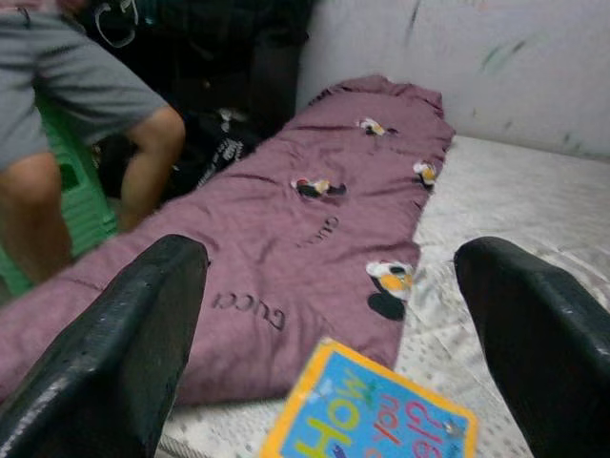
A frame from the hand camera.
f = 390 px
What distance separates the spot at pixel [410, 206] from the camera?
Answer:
about 82.3 centimetres
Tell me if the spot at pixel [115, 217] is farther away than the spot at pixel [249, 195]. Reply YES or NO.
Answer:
YES
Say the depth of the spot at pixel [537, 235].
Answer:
about 81.0 centimetres
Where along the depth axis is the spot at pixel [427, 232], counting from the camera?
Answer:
about 78.9 centimetres
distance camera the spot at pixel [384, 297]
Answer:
about 56.6 centimetres
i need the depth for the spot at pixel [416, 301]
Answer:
about 59.9 centimetres
